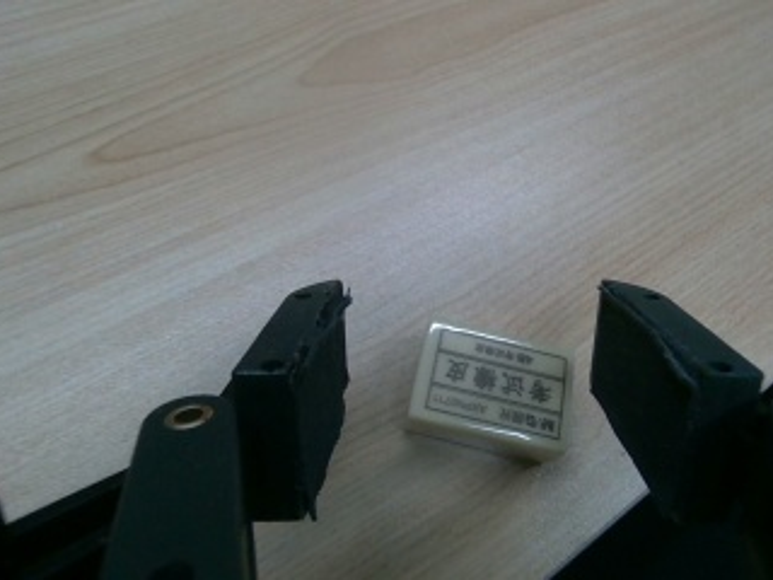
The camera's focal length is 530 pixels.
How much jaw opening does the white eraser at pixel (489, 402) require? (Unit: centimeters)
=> 2.3 cm
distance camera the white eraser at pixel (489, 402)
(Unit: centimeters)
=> 10.9 cm
